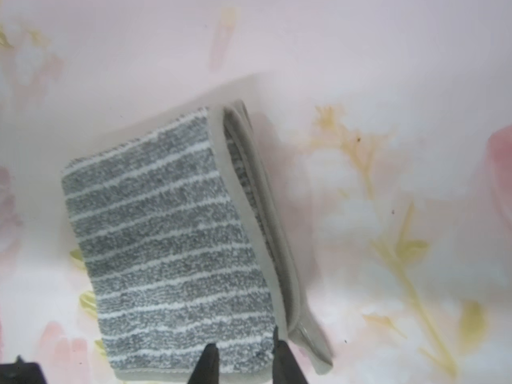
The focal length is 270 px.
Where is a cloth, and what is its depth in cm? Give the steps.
Position in the image: (171, 203)
Endpoints: (143, 137), (228, 383)
Size in the image = √((228 - 143)² + (383 - 137)²) = 260 px
Physical size ≈ 14.8 cm
Distance from the camera = focal length · physical size / size in the image = 270 · 14.8 / 260 = 15.4 cm
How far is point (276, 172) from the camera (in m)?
0.159
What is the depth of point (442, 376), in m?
0.139
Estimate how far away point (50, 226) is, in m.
0.208
